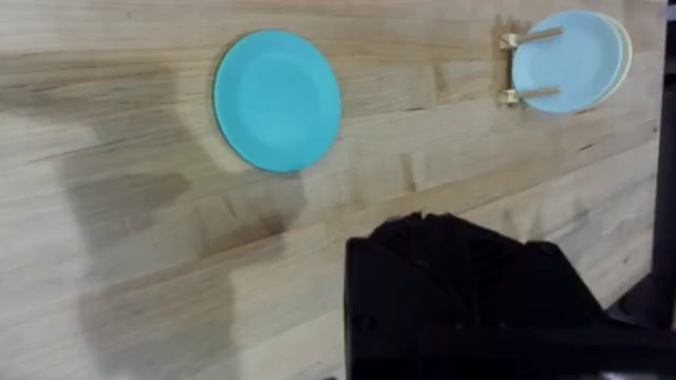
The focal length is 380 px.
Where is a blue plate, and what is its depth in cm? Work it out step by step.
Position in the image: (276, 84)
Endpoints: (277, 31), (277, 170)
Apparent size = 170 - 31 = 139 px
Physical size ≈ 11.3 cm
Distance from the camera = focal length * physical size / apparent size = 380 * 11.3 / 139 = 30.9 cm
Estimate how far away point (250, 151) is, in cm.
30.7
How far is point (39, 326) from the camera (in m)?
0.246
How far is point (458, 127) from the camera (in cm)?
45.8
